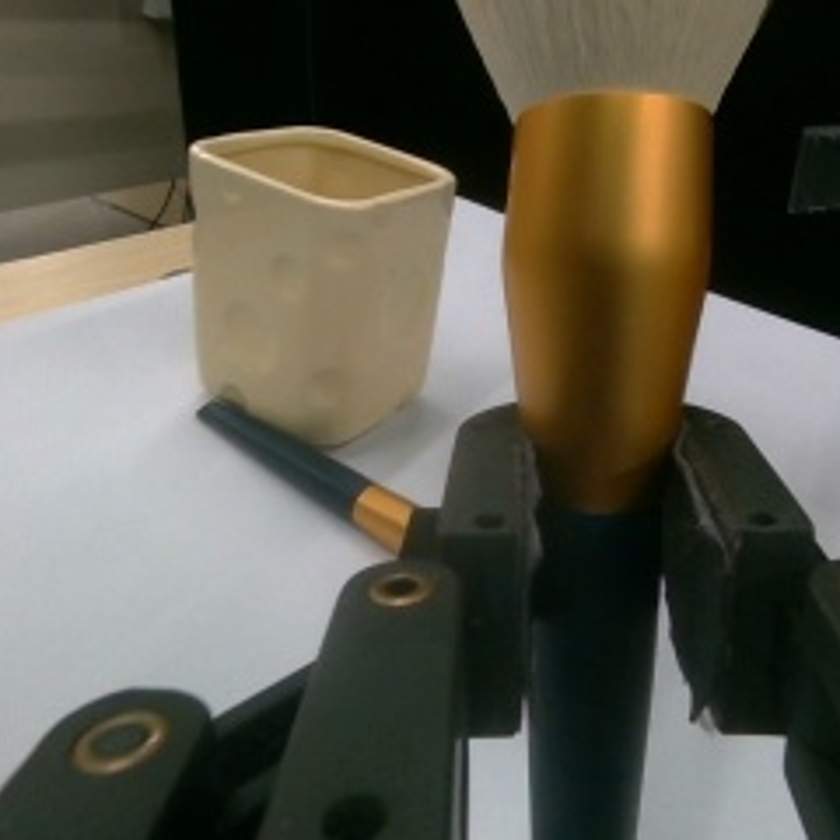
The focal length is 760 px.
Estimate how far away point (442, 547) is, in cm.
6.5
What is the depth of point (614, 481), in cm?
7.9
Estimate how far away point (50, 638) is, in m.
0.219
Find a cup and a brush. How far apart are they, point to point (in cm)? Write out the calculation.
Cup: at (323, 208), depth ≈ 25.5 cm
Brush: at (610, 71), depth ≈ 7.1 cm
Offset across the image ≈ 8.4 cm
Depth offset = 25.5 - 7.1 = 18.4 cm
Distance = √(offset across the image² + depth offset²) = √(8.4² + 18.4²) = 20.2 cm
